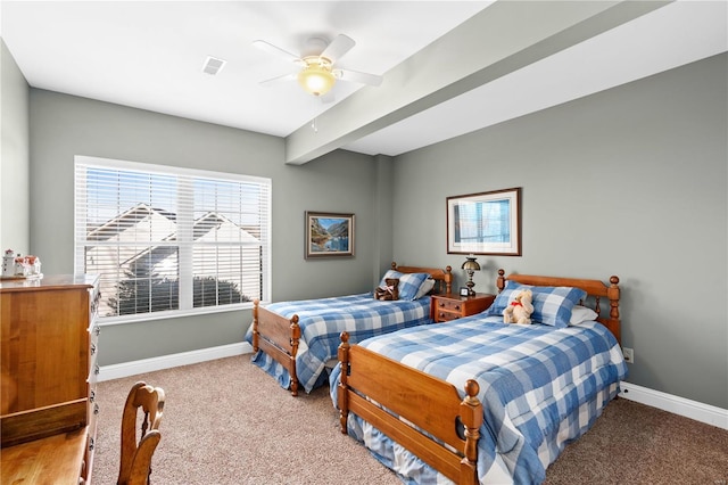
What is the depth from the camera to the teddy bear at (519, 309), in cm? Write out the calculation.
Edges: (523, 289), (523, 324)
True span across the view ≈ 31.0 cm
Span in pixels = 324 - 289 = 35 px
Focal length ≈ 360 px
Distance = focal length · true span / span in pixels = 360 · 31.0 / 35 = 318.9 cm
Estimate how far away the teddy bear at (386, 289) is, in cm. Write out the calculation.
Edges: (375, 291), (398, 291)
True span across the view ≈ 28.9 cm
Span in pixels = 398 - 375 = 23 px
Distance = focal length · true span / span in pixels = 360 · 28.9 / 23 = 452.3 cm
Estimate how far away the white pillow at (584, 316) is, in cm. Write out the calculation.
Edges: (569, 322), (598, 315)
True span across the view ≈ 25.6 cm
Span in pixels = √((598 - 569)² + (322 - 315)²) = 30 px
Distance = focal length · true span / span in pixels = 360 · 25.6 / 30 = 307.2 cm
